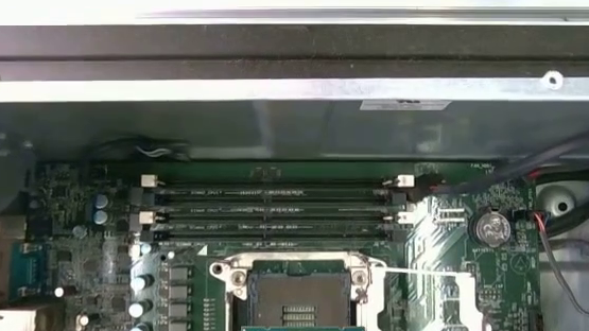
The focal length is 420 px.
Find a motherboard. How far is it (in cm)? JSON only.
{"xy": [163, 258], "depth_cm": 24.3}
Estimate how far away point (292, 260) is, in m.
0.244
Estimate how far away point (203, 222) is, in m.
0.245
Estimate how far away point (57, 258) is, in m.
0.245
